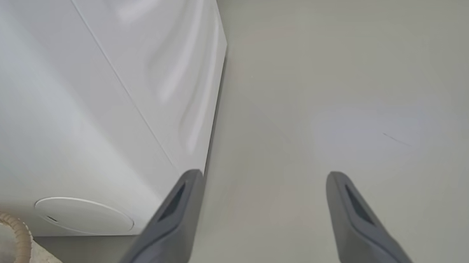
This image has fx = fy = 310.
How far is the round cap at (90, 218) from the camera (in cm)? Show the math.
True span ≈ 10.4 cm
Edge pixels: (35, 203), (130, 229)
Span in the image = √((130 - 35)² + (229 - 203)²) = 98 px
Distance = focal length · true span / span in the image = 310 · 10.4 / 98 = 32.9 cm
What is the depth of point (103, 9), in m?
0.229
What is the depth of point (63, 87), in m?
0.195
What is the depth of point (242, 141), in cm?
48.5
